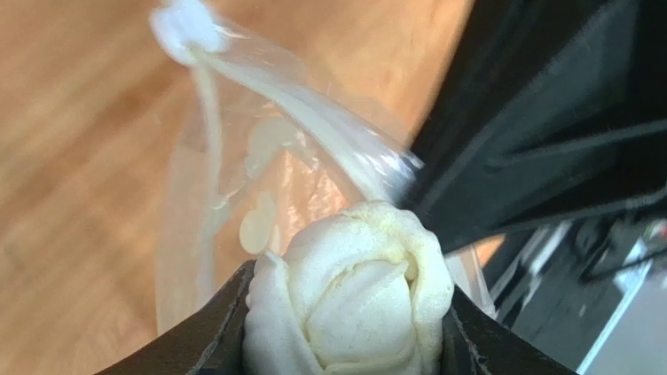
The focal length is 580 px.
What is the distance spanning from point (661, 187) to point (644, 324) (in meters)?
0.499

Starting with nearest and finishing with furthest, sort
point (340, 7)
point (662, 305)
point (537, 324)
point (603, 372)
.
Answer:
point (340, 7) → point (537, 324) → point (603, 372) → point (662, 305)

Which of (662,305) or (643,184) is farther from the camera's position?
(662,305)

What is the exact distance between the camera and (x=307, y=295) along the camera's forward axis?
0.108m

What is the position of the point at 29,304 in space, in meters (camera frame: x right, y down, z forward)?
(-0.162, 0.063, 0.307)

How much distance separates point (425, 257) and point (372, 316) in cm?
1.9

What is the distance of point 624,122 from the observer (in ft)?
0.462

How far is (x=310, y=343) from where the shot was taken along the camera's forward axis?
103 millimetres

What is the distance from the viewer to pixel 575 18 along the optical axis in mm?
123

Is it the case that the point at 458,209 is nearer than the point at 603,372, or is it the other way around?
the point at 458,209

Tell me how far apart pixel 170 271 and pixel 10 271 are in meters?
0.081

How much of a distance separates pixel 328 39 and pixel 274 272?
29.7 cm

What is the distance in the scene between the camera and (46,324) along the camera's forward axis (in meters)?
0.311

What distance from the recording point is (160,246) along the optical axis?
1.099ft

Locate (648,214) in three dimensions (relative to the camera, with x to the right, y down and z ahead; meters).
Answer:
(0.290, 0.025, 0.518)

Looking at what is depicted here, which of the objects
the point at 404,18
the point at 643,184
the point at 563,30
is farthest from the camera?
the point at 404,18

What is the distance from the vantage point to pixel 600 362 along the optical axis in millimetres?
539

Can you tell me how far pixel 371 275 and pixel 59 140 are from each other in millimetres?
258

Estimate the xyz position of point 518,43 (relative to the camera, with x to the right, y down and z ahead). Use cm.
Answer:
(4.3, -3.3, 13.2)

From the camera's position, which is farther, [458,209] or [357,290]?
[458,209]

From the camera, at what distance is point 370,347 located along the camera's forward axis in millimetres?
102

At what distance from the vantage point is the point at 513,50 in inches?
5.25

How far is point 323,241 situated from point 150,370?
4.5cm
